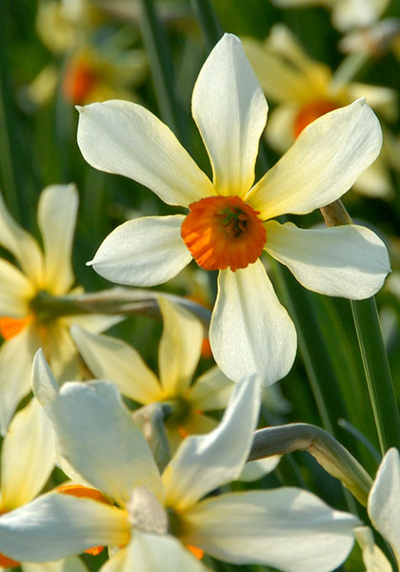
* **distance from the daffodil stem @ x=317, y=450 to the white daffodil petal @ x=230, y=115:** 8.1 centimeters
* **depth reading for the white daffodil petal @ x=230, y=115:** 32.8 centimeters
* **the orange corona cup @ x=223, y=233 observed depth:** 34.1 centimeters
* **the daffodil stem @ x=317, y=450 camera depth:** 30.3 centimeters
